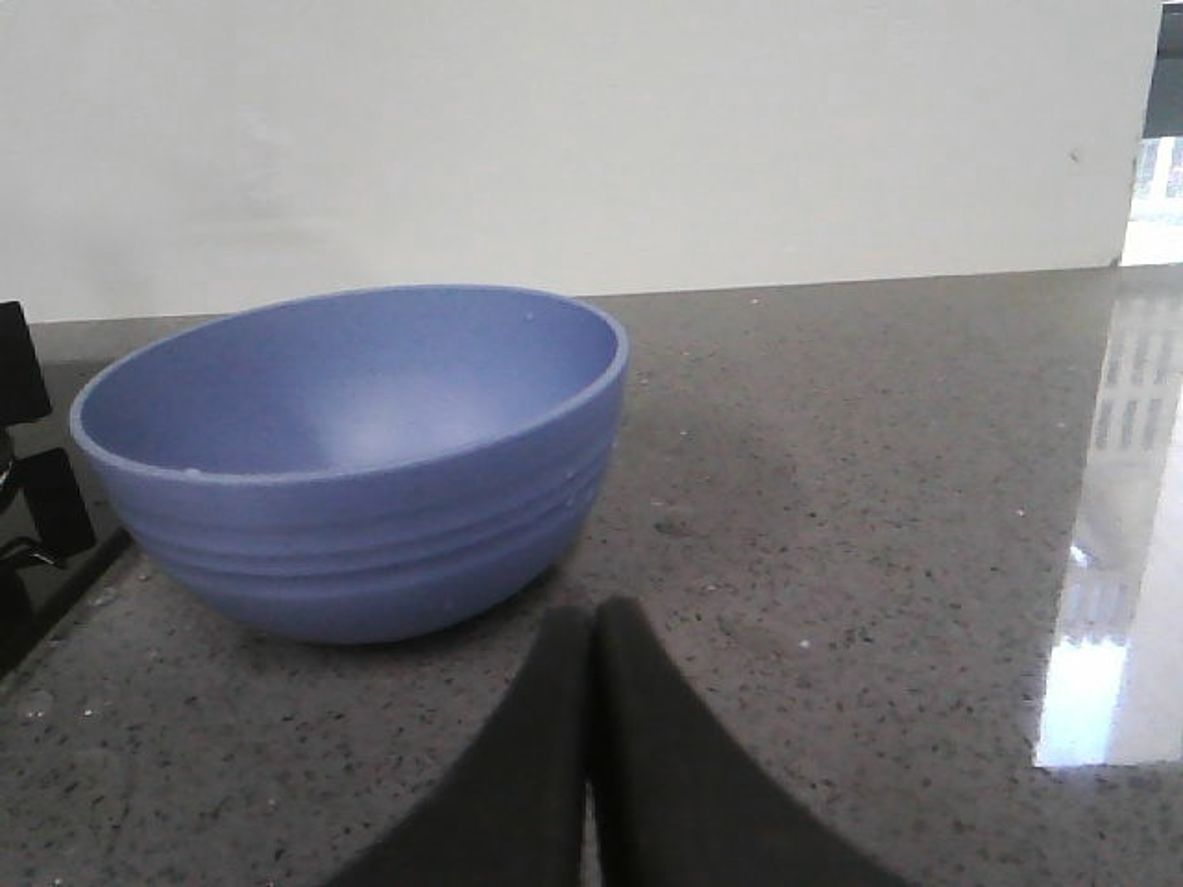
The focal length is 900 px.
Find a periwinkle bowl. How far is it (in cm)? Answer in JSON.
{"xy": [426, 475], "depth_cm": 19.3}
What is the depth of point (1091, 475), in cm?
32.2
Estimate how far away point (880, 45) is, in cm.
53.1
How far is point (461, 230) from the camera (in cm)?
57.1
